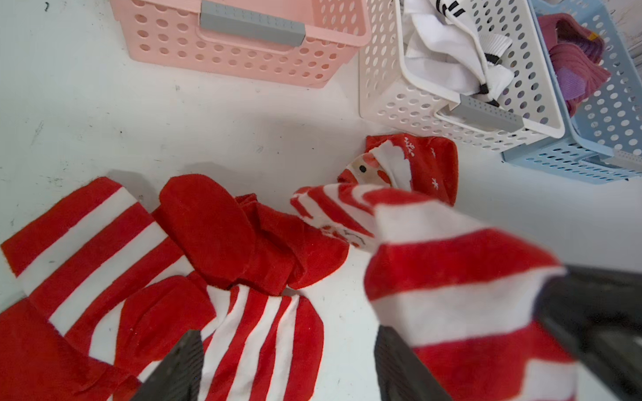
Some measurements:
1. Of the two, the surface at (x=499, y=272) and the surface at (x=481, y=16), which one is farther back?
the surface at (x=481, y=16)
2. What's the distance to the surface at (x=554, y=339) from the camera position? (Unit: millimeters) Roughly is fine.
98mm
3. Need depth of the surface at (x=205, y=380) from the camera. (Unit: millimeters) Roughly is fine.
206mm
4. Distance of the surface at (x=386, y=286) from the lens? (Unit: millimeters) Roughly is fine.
107mm
